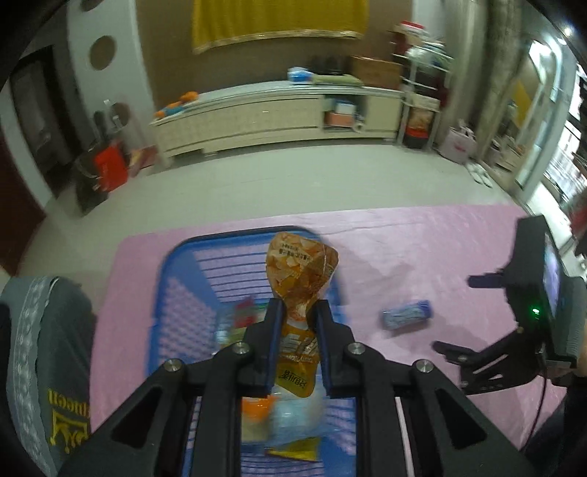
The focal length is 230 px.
**Question:** Checking: how far is the point at (136, 224) from my camera right now, in millimeters? Roughly is fine.
**Answer:** Estimated at 1042 millimetres.

**Question:** Given the point at (372, 179) and the point at (349, 297), return the one farther from the camera.
**Answer:** The point at (372, 179) is more distant.

**Question:** In terms of distance to the camera, which is greater: the point at (391, 286) or the point at (383, 331)?
**Answer:** The point at (391, 286).

**Question:** The point at (233, 177) vs the point at (311, 211): is the first one nearer the camera?
**Answer:** No

**Question:** Measure the point at (383, 331) to the point at (349, 297), straight line. Report lengths in millimeters. Roughly is fine.
**Answer:** The distance is about 74 millimetres.

